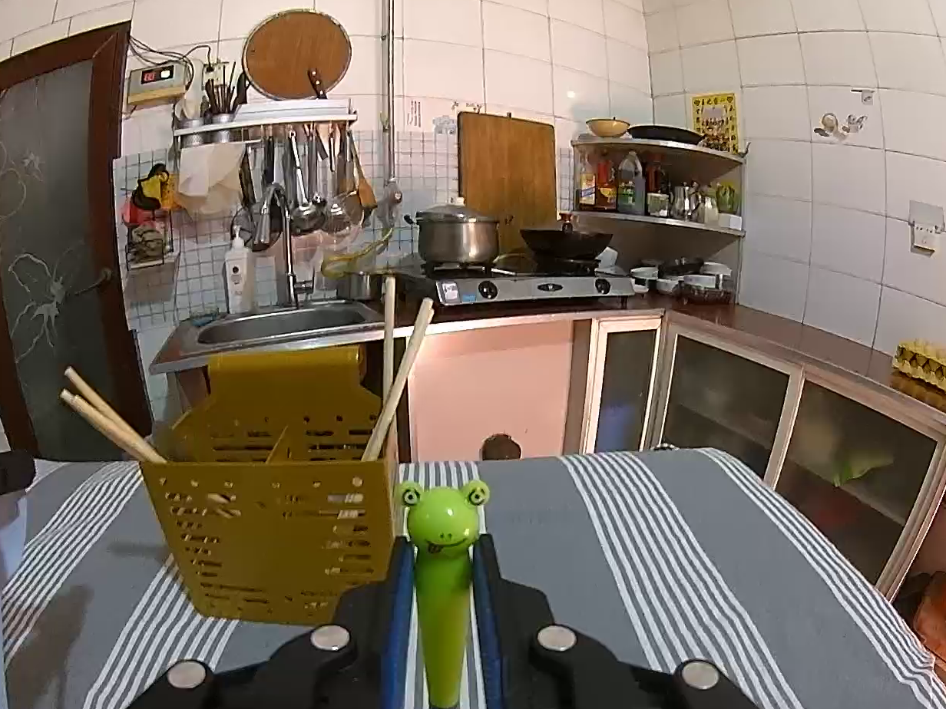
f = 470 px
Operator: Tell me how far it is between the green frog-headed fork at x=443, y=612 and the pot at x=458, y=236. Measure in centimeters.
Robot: It comes to 130.1 cm.
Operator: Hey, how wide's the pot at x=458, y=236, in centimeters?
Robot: I'd estimate 23.1 cm.
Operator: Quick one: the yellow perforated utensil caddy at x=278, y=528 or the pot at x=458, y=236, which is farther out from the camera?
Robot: That's the pot.
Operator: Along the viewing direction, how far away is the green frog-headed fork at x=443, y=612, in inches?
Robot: It's about 4.7 in away.
